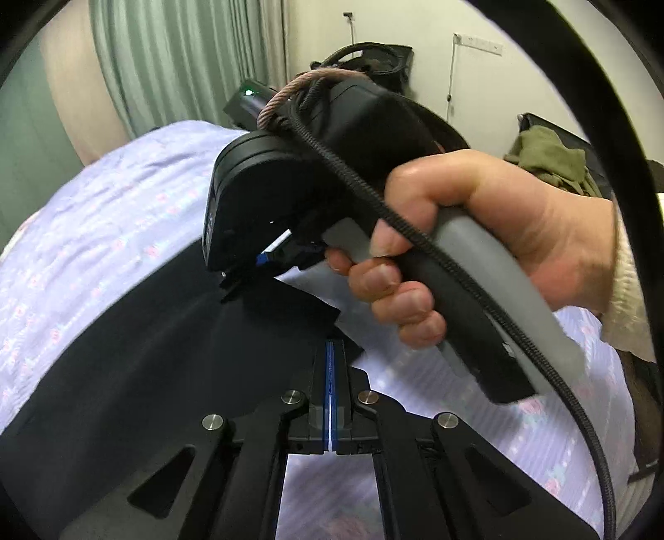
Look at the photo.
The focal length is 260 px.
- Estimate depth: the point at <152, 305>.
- 0.189 m.
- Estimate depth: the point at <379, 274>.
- 0.101 m.
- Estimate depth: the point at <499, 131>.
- 1.101 m.
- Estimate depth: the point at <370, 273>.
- 0.104 m.
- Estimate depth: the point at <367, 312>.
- 0.188 m.
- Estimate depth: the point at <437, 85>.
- 1.197 m.
